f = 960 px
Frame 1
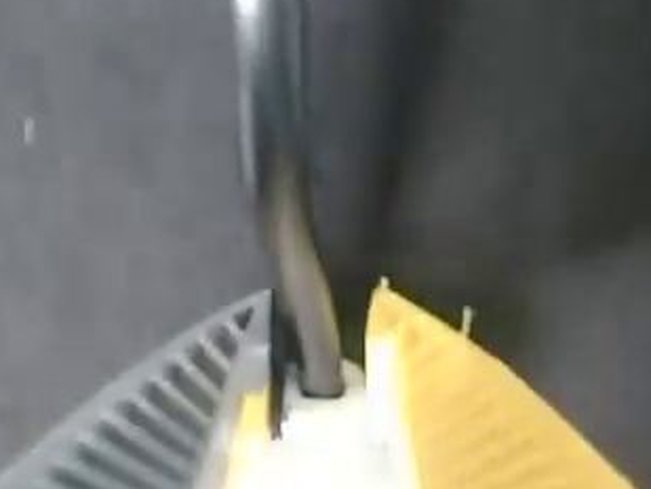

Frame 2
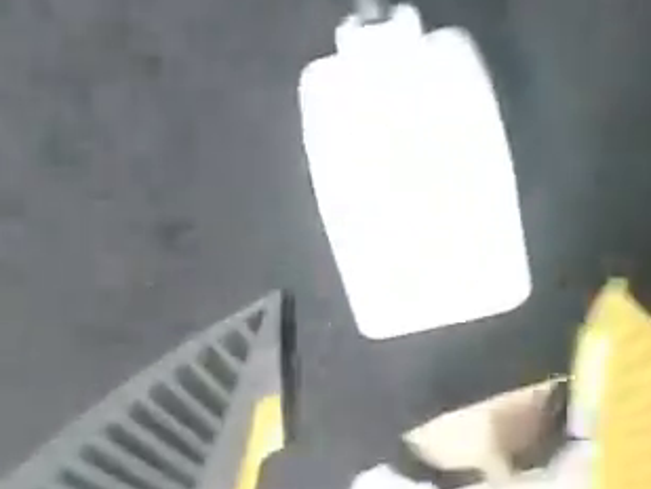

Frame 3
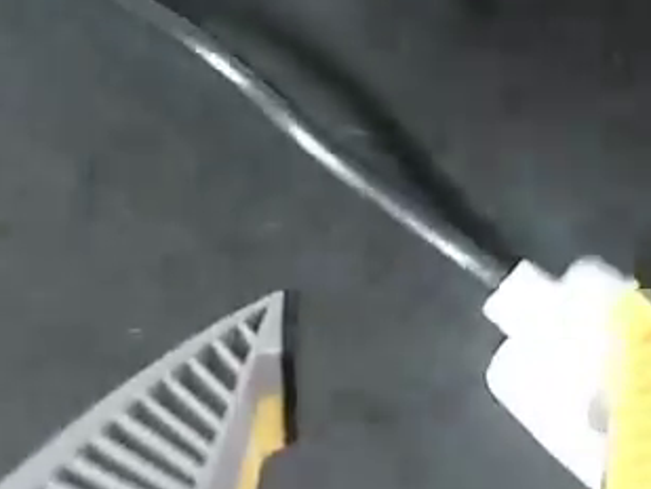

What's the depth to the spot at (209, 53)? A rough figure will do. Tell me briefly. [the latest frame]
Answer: Roughly 8 inches from the viewpoint.
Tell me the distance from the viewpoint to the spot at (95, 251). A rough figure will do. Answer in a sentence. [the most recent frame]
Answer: That's 9 inches.
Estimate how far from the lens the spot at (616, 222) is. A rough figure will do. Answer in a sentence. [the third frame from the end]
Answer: I'd estimate 5 inches.
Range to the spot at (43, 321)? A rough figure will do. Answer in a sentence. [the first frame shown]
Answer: The camera is 6 inches from the spot at (43, 321).
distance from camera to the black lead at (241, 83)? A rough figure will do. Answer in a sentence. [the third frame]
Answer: It's roughly 8 inches from the lens.
